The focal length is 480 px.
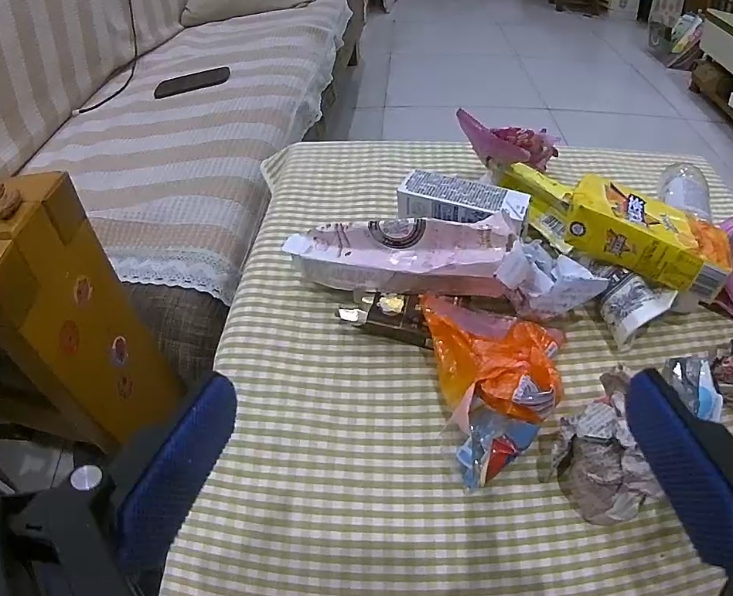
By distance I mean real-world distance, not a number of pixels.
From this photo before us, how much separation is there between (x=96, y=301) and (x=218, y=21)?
1316 mm

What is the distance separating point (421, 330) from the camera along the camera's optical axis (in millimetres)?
328

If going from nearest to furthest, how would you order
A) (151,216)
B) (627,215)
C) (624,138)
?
(627,215) → (151,216) → (624,138)

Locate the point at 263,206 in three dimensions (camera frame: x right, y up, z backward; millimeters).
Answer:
(-139, 118, -617)

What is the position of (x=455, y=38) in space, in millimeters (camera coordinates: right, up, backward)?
(414, 1284, -2079)

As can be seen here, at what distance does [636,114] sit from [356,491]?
5.748 feet

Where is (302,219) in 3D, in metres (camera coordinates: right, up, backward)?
(-0.062, 0.074, -0.451)

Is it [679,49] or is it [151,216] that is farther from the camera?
[679,49]

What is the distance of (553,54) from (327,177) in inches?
76.92

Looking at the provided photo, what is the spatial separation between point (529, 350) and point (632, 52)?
8.101ft

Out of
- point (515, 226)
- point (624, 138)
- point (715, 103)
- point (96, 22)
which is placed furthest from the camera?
point (715, 103)

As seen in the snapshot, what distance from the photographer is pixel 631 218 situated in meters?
0.303

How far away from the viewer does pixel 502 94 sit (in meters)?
1.606

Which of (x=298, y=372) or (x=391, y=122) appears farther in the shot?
(x=391, y=122)

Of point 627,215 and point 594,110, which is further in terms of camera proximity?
point 594,110

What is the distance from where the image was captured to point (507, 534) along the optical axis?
246mm

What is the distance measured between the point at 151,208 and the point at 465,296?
0.450 m

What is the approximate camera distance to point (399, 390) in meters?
0.321

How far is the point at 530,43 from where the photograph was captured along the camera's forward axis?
2.020m

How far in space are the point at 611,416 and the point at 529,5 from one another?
126.43 inches

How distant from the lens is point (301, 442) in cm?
29.7

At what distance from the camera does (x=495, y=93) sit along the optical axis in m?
1.609

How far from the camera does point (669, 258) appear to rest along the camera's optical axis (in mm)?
285
